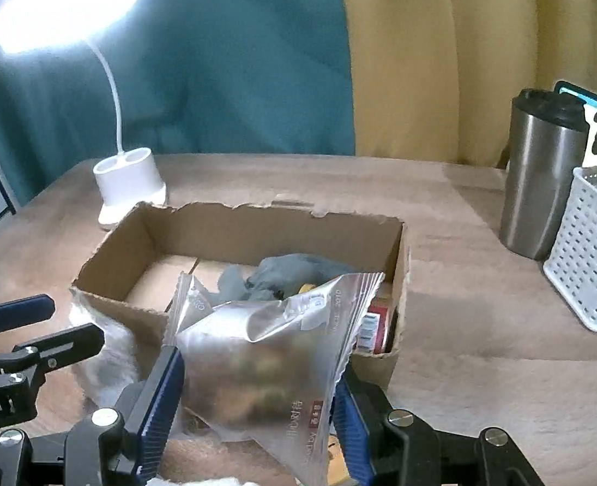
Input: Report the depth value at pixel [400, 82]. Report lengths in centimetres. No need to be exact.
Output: Roughly 41 centimetres.
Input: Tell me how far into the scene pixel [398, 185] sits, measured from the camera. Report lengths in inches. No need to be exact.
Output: Roughly 17 inches.
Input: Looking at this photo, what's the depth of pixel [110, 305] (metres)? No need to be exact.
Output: Roughly 0.22 metres.
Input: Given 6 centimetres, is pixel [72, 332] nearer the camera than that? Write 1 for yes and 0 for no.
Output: 0
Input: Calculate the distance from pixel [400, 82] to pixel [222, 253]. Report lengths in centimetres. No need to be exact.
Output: Roughly 33 centimetres.
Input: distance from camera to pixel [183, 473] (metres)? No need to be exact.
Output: Roughly 0.17 metres.
